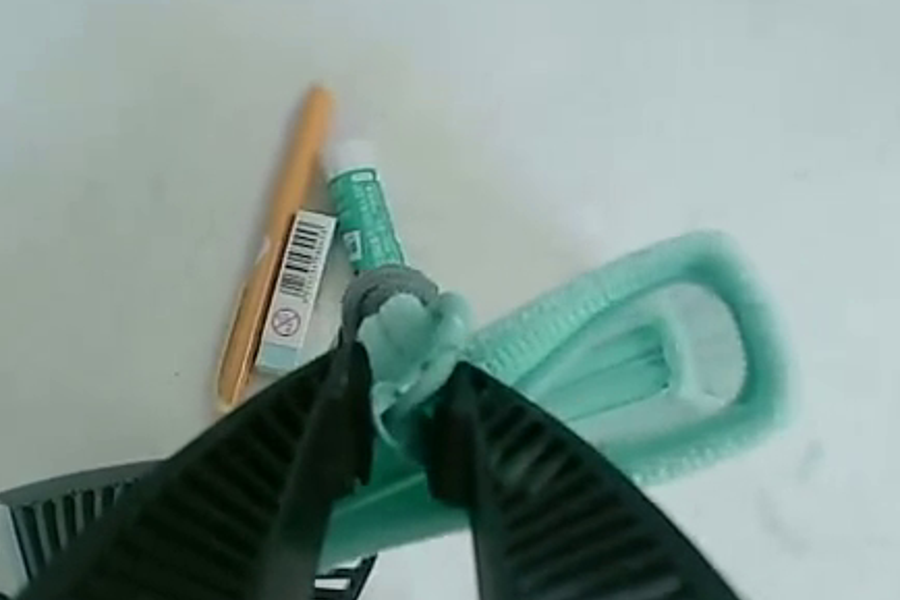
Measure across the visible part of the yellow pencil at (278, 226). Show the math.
Physical size: about 12.6 cm
Edge pixels: (222, 401), (324, 87)
Size in the image = sqrt((324 - 222)^2 + (401 - 87)^2) = 330 px
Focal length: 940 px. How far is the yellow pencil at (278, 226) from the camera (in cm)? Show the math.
Depth = focal length * physical size / size in the image = 940 * 12.6 / 330 = 35.9 cm
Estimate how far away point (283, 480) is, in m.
0.106
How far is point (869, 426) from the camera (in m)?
0.343
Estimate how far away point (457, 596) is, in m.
0.324
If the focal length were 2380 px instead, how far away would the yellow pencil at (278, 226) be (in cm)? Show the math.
Depth = focal length * physical size / size in the image = 2380 * 12.6 / 330 = 90.9 cm
